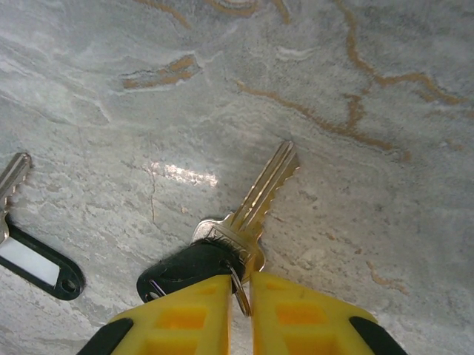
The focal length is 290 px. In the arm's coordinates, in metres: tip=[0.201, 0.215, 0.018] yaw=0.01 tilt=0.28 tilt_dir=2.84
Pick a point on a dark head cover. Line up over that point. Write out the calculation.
Dark head cover: at (194, 266)
Spot straight below the gripper: (242, 284)
Gap right in the image ≈ -0.017 m
Gap up in the image ≈ 0.004 m
Image right, in the arm's axes = (cos(yaw), sin(yaw)) = (cos(0.01), sin(0.01)) = (1.000, 0.010)
Image up, in the arm's axes = (-sin(yaw), cos(yaw)) = (-0.010, 1.000)
Move = gap right × image right + gap up × image up = -0.017 × (1.000, 0.010) + 0.004 × (-0.010, 1.000) = (-0.017, 0.004) m
New position = tip + move = (0.201, 0.215) + (-0.017, 0.004) = (0.184, 0.219) m
Length of the move = √((-0.017)² + 0.004²) = 0.017 m
Lined up to begin with (within 0.02 m)? 0.017 < 0.02, so yes
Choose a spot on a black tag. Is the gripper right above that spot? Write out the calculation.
Black tag: at (37, 262)
Spot straight below the gripper: (242, 284)
Gap right in the image ≈ -0.093 m
Gap up in the image ≈ -0.010 m, after correcting for the viewing angle (in raw pixels, the point is above the landing spot)
Image right, in the arm's axes = (cos(yaw), sin(yaw)) = (cos(0.01), sin(0.01)) = (1.000, 0.010)
Image up, in the arm's axes = (-sin(yaw), cos(yaw)) = (-0.010, 1.000)
Move = gap right × image right + gap up × image up = -0.093 × (1.000, 0.010) + (-0.010) × (-0.010, 1.000) = (-0.093, -0.011) m
New position = tip + move = (0.201, 0.215) + (-0.093, -0.011) = (0.108, 0.204) m
Length of the move = √((-0.093)² + (-0.011)²) = 0.094 m
Lined up (within 0.02 m)? 0.094 ≥ 0.02, so no
